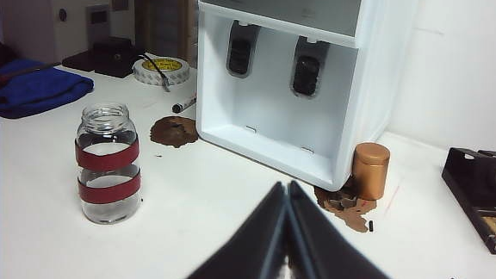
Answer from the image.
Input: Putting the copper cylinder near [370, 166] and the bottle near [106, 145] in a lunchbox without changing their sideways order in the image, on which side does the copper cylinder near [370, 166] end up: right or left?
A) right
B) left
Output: A)
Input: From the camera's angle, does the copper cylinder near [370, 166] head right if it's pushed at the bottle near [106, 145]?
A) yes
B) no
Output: B)
